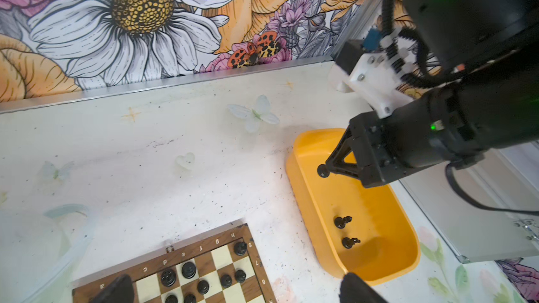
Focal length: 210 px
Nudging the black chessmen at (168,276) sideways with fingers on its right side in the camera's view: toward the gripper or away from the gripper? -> Away from the gripper
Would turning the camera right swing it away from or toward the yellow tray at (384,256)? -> Toward
